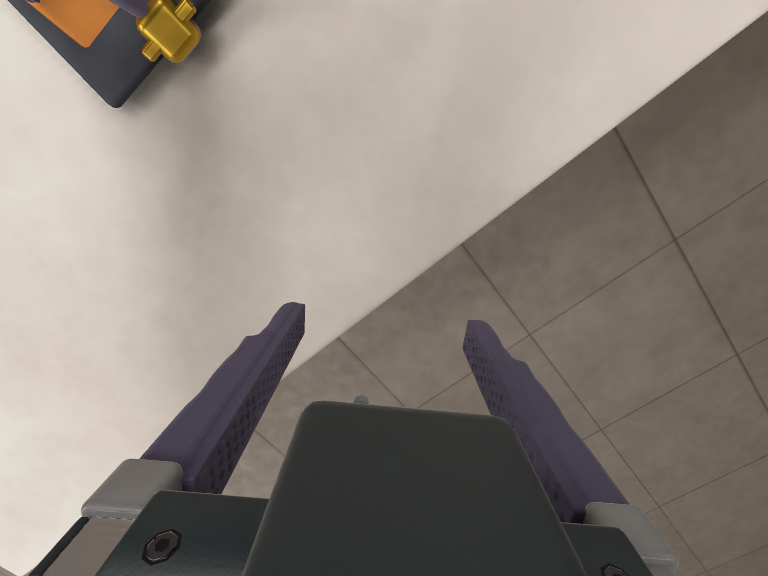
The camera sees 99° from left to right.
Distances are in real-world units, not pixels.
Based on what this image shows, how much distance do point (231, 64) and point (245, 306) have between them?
0.743 feet

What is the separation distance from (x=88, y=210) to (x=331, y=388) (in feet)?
3.894

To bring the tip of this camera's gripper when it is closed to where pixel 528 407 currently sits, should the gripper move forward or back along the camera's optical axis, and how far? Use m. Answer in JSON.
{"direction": "back", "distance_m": 0.065}

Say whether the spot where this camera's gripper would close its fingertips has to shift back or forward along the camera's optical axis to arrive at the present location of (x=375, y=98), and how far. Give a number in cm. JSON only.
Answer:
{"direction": "forward", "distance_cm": 12.5}

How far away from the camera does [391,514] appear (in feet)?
0.108

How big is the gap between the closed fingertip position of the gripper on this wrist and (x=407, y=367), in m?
1.238

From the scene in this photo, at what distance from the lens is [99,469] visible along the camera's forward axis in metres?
0.438

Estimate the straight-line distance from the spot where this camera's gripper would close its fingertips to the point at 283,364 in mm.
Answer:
56

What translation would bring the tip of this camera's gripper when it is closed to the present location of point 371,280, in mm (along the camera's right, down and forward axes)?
(-14, -27, 180)

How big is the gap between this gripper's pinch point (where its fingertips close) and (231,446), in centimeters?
9.3

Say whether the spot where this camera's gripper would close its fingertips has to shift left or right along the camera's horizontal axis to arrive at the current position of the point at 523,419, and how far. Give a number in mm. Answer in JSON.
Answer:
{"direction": "right", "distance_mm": 41}

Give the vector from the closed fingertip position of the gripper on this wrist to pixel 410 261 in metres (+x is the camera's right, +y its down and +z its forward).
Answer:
(0.027, -0.047, 0.173)

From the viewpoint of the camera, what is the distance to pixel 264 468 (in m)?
1.549

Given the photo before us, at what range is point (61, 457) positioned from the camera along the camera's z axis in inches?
16.99

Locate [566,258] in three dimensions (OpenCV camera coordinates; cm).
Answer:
(66.7, -10.8, 120.6)

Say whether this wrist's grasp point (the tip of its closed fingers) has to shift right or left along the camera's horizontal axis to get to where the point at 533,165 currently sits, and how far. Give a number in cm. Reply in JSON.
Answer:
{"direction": "right", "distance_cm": 13.9}

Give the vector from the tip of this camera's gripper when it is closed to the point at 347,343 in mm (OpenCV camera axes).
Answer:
(-148, 204, 1161)

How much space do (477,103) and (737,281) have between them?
155.4 centimetres

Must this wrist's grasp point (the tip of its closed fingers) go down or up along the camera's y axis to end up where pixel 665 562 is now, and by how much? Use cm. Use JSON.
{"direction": "down", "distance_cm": 3.2}

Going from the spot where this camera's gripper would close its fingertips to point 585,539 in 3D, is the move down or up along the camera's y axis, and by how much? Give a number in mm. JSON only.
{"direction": "down", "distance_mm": 22}
